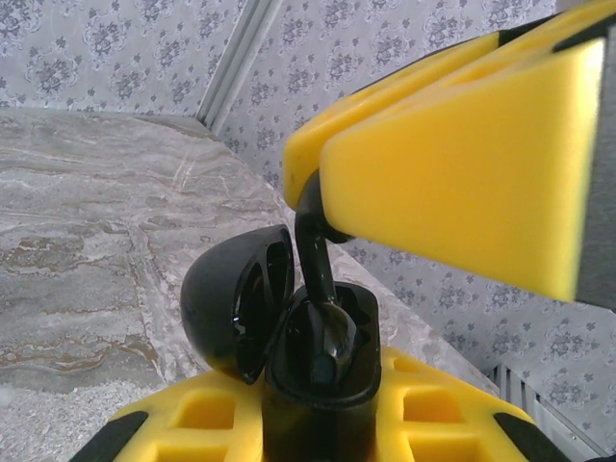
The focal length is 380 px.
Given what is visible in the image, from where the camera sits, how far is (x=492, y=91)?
0.05 metres

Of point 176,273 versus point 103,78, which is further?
point 103,78

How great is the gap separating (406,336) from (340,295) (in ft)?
1.62

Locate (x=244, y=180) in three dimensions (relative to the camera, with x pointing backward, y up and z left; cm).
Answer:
(-64.7, 8.7, 11.6)

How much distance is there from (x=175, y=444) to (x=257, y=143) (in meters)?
0.76

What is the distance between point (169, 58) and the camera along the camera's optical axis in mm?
631

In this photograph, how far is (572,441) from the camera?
0.57 meters

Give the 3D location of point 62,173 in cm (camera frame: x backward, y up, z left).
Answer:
(-41.9, 6.5, 28.1)

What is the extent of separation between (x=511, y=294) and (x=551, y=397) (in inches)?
7.43

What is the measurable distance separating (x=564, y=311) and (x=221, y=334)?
67.5 centimetres

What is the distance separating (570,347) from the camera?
0.59 m

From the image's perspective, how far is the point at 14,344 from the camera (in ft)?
0.87

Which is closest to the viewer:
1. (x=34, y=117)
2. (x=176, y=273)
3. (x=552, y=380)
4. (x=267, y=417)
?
(x=267, y=417)

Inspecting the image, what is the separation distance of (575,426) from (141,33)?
3.014ft

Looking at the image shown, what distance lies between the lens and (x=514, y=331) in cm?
62.7

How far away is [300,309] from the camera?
2.91 inches

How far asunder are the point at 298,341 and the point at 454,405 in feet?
0.10

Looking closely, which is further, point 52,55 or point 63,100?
point 63,100

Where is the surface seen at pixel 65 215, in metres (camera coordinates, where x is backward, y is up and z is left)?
(-0.378, 0.017, 0.249)

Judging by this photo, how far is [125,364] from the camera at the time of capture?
0.30 metres

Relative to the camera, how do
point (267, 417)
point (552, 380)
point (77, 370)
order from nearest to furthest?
point (267, 417) < point (77, 370) < point (552, 380)

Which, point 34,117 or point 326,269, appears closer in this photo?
point 326,269

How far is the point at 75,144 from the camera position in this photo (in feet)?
1.54
